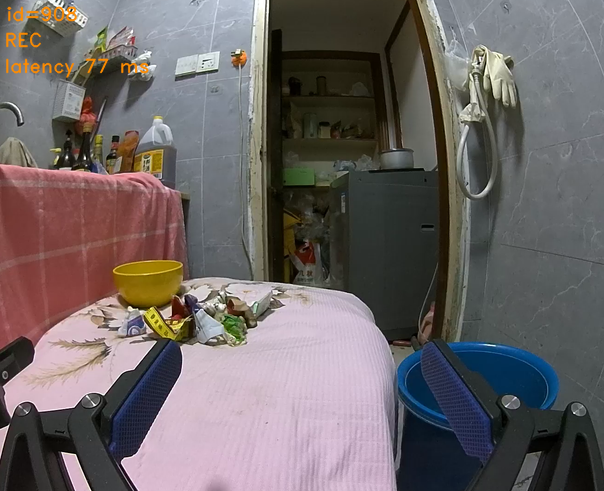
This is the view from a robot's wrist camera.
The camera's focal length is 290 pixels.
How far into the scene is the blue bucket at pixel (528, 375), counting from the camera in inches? 12.6 inches.
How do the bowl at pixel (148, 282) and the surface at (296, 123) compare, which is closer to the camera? The bowl at pixel (148, 282).
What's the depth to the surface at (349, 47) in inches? 75.9 inches.
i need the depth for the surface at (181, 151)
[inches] 34.3 inches.
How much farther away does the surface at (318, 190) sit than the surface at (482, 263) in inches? 46.3 inches.
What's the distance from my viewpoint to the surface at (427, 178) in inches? 49.4 inches.
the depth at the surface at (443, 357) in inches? 3.5 inches.
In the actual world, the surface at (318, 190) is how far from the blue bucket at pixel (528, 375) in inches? 73.2 inches.
